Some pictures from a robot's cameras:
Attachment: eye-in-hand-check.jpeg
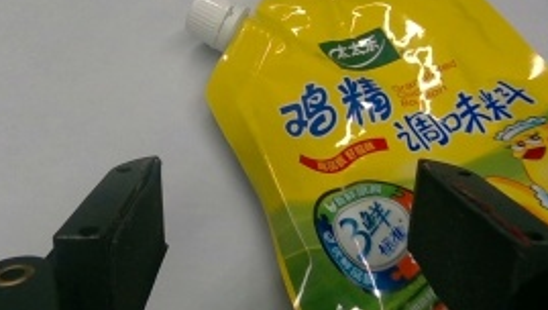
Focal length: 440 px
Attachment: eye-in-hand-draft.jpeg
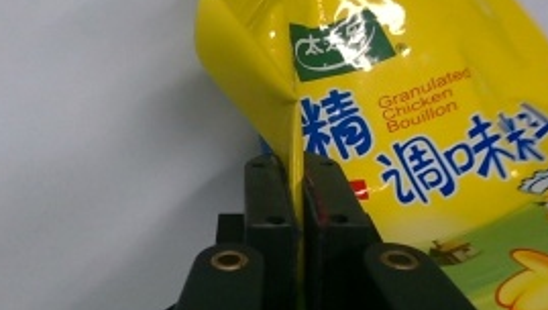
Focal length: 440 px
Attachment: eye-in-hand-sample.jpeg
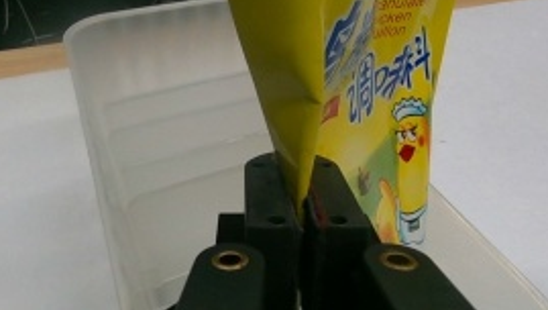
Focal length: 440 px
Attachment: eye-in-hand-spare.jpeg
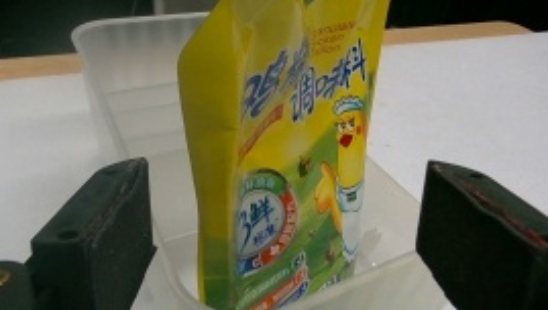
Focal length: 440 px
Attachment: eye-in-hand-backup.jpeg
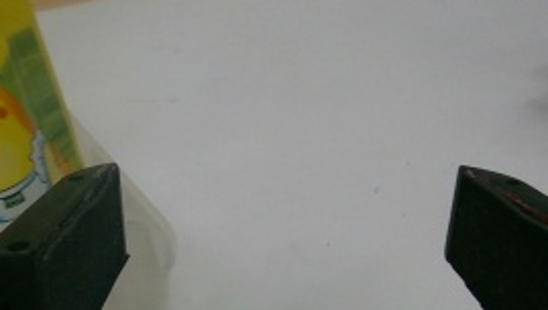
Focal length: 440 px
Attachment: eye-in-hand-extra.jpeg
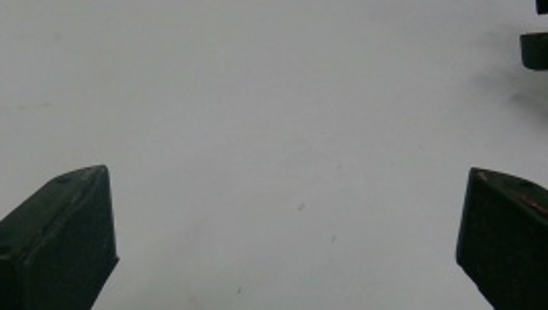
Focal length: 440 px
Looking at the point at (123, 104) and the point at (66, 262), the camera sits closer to the point at (66, 262).
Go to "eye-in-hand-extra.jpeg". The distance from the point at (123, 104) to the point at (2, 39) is four inches.
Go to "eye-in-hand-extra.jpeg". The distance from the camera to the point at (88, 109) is ten inches.
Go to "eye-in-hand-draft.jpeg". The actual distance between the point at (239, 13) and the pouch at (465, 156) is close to three inches.
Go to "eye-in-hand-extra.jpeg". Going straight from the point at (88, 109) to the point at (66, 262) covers seven inches.
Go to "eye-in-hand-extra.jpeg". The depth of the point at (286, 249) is eight inches.
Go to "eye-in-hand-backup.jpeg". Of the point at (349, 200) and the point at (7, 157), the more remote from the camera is the point at (349, 200).
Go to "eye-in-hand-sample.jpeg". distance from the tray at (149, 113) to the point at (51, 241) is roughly four inches
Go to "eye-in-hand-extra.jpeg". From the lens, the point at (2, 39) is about eleven inches away.
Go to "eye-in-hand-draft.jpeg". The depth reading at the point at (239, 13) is four inches.
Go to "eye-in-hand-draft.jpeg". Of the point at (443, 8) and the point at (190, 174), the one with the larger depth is the point at (443, 8).
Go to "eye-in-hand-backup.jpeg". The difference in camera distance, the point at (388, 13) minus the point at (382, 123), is five inches.
